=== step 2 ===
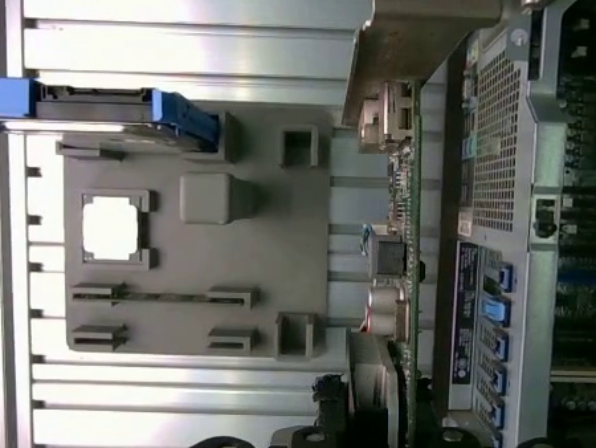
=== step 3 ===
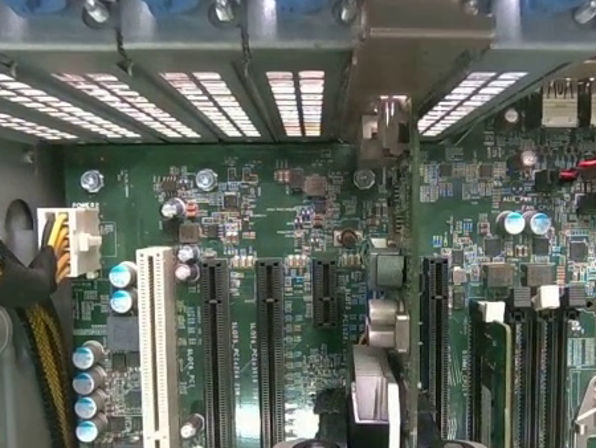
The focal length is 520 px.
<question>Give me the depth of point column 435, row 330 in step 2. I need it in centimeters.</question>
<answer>42.0 cm.</answer>
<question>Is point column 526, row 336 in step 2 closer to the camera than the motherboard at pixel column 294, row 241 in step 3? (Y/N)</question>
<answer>N.</answer>
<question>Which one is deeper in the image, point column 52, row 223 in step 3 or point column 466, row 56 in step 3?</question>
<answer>Point column 52, row 223 in step 3.</answer>
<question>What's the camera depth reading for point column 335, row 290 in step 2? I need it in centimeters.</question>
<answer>44.0 cm.</answer>
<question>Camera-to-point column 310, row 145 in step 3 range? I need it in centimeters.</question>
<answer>19.6 cm.</answer>
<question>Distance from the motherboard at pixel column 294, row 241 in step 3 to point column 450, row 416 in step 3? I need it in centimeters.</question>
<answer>9.1 cm.</answer>
